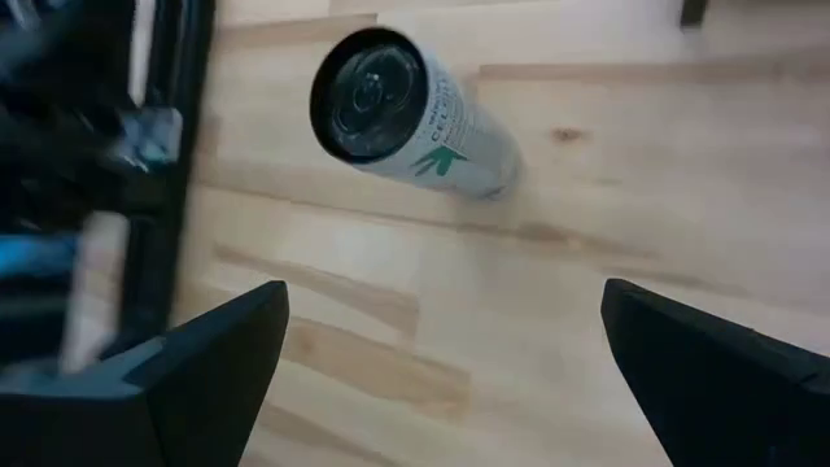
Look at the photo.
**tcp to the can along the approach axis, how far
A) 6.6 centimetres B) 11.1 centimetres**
A) 6.6 centimetres

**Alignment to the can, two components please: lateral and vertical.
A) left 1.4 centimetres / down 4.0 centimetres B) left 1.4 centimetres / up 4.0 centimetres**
B) left 1.4 centimetres / up 4.0 centimetres

